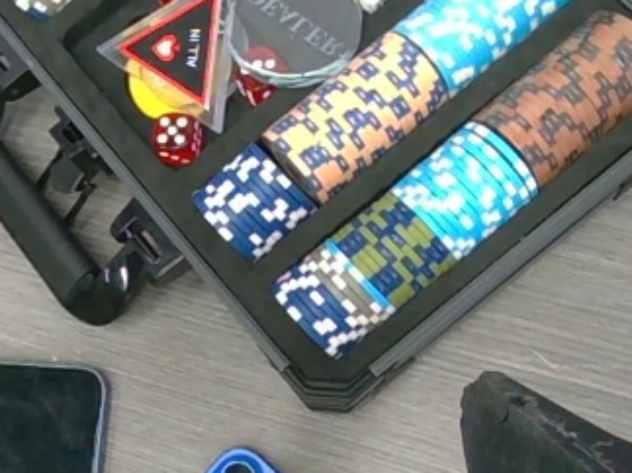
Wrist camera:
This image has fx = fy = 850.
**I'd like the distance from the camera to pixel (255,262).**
34.3 centimetres

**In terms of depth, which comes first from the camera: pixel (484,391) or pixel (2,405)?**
Pixel (484,391)

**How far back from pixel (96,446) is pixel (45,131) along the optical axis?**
5.7 centimetres

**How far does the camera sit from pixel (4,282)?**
40.7 centimetres

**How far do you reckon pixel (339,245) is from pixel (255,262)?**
3.6 centimetres

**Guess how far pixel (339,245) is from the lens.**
33.2 centimetres

